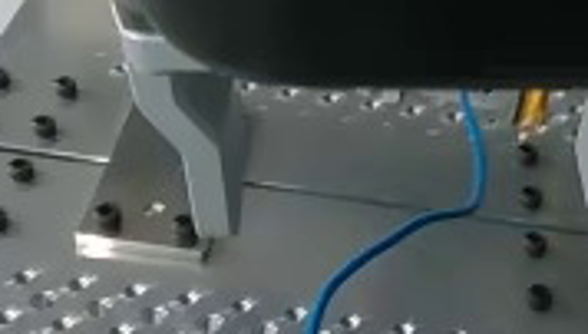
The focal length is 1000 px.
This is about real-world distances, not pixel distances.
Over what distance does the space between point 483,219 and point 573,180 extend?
5.4 centimetres

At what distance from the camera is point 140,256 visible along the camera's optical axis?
388 millimetres

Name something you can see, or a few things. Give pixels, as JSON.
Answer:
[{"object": "cable", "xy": [325, 299]}]

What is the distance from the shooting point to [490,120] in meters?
0.474

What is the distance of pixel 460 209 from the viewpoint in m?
0.422

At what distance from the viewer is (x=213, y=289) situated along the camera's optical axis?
1.235 feet

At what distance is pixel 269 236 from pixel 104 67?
13.6 cm

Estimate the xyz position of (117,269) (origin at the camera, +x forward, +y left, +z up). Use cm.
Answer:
(38.1, 6.6, -3.8)

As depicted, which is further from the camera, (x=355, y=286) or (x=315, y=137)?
(x=315, y=137)

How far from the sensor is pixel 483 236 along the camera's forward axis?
1.346 feet

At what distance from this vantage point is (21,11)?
513mm

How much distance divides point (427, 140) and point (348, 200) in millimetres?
58

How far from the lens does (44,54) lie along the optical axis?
0.485m

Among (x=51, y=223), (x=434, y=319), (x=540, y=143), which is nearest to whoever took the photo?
(x=434, y=319)

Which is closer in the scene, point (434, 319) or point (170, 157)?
point (434, 319)

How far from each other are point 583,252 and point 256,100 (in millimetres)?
165

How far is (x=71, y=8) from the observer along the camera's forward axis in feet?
1.702

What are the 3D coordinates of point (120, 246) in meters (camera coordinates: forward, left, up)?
(0.388, 0.066, -0.030)
